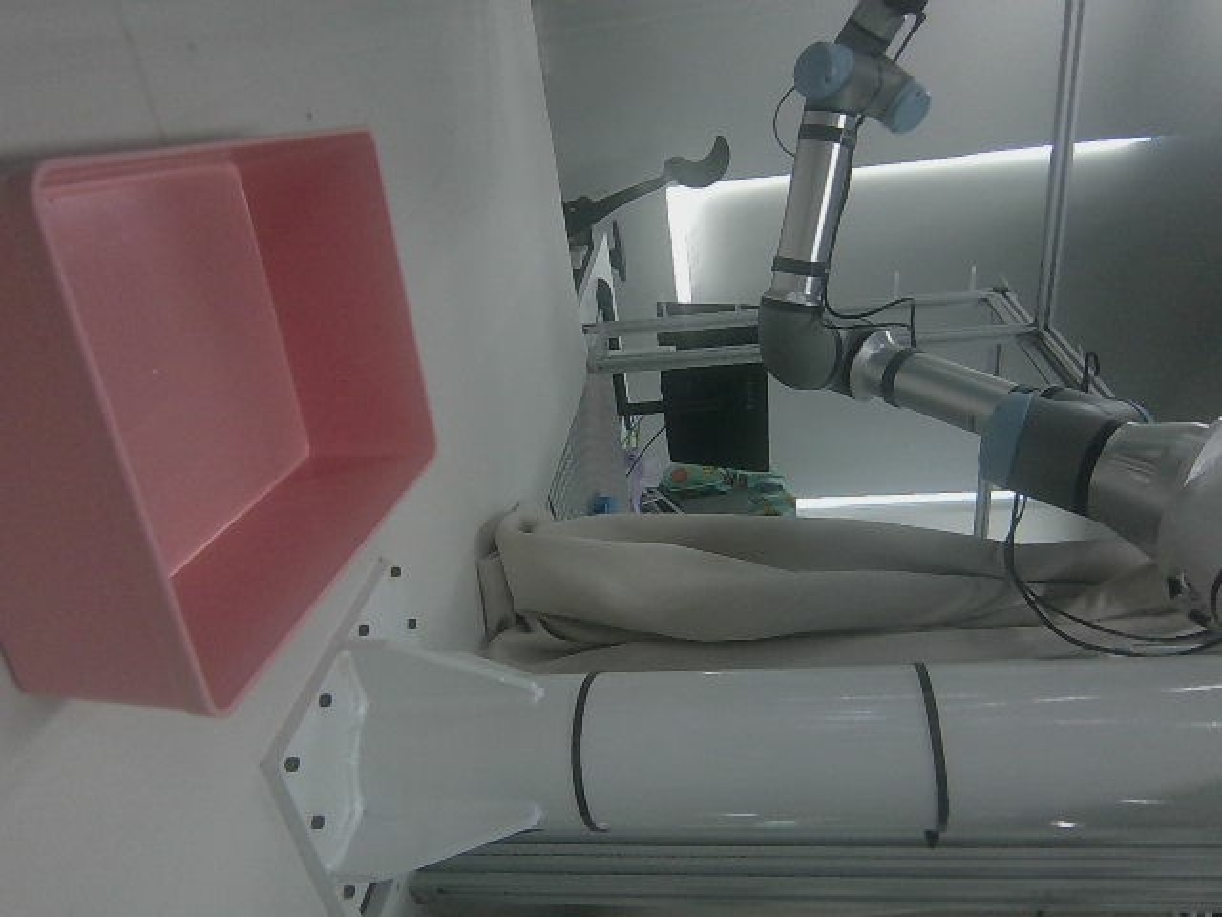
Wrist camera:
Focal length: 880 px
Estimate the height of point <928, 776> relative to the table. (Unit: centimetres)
44.7

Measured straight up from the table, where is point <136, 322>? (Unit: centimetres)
0.0

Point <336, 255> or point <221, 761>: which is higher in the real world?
point <336, 255>

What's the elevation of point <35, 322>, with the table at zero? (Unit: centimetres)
8.3

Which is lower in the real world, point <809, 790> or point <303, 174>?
point <303, 174>

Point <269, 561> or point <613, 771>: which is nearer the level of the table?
point <269, 561>

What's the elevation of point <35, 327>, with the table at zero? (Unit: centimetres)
8.2

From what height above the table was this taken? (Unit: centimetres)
34.1

